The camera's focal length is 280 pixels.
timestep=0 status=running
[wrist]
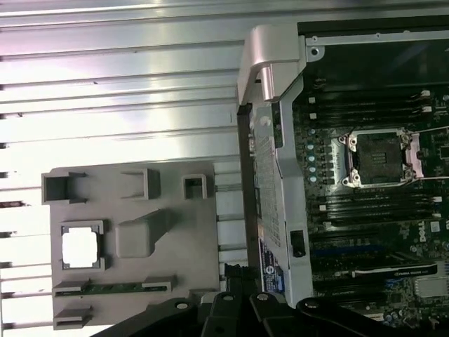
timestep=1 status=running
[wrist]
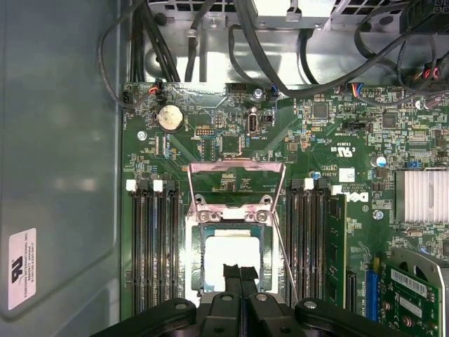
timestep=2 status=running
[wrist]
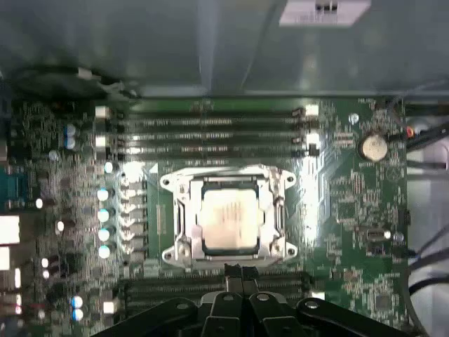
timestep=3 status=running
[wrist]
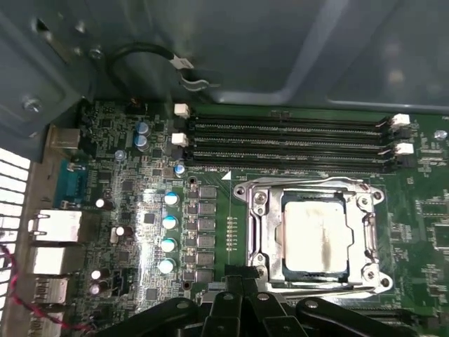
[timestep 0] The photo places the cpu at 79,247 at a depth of 35 cm.
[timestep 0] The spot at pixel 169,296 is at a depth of 36 cm.
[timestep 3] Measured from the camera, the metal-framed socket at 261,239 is 18 cm away.
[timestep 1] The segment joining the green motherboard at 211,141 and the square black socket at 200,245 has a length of 9 cm.
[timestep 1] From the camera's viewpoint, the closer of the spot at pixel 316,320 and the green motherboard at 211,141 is the spot at pixel 316,320.
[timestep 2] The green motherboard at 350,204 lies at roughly 22 cm from the camera.
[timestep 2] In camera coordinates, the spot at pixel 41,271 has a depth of 21 cm.
